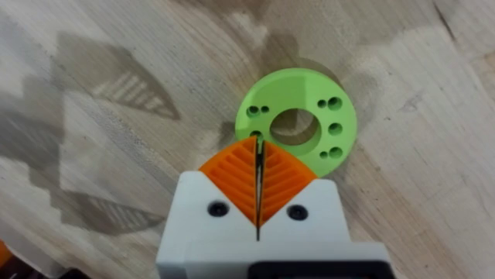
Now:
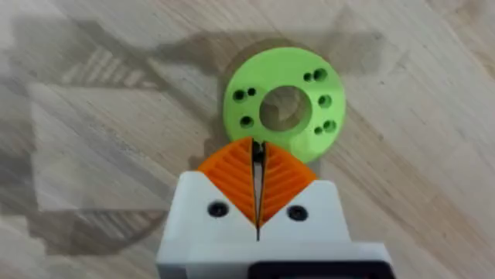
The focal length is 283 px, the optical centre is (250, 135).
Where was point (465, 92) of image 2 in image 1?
[476, 139]
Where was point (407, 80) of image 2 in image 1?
[416, 120]
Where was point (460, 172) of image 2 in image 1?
[454, 213]
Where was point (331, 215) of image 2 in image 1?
on the gripper
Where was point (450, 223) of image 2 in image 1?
[434, 257]
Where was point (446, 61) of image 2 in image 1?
[461, 106]
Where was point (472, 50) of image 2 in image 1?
[493, 99]
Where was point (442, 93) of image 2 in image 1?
[451, 137]
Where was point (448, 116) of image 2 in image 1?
[453, 160]
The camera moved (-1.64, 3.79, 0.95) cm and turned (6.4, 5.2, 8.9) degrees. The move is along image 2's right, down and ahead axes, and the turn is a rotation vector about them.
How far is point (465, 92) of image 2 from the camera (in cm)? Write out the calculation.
Same point in image 1: (476, 139)
Lens distortion: small
With the camera's turn undone = (476, 139) rotated by (-6.4, -5.2, -8.9) degrees = (437, 138)
Parallax in y = 138 − 92 = 46 px
Pixels from centre = 138 − 135 = 3 px
Depth = (focal length × move down − pixels from centre × move ahead) ÷ parallax = (283 × 3.79 − 3 × 0.95) ÷ 46 = (1072.57 − 2.85) ÷ 46 = 1069.72 ÷ 46 = 23.3 cm
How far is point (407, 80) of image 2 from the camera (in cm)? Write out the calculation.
Same point in image 1: (416, 120)
Lens distortion: small
With the camera's turn undone = (416, 120) rotated by (-6.4, -5.2, -8.9) degrees = (381, 129)
Parallax in y = 129 − 80 = 49 px
Pixels from centre = 129 − 135 = -6 px
Depth = (focal length × move down − pixels from centre × move ahead) ÷ parallax = (283 × 3.79 − (-6) × 0.95) ÷ 49 = (1072.57 − (-5.7)) ÷ 49 = 1078.27 ÷ 49 = 22.0 cm
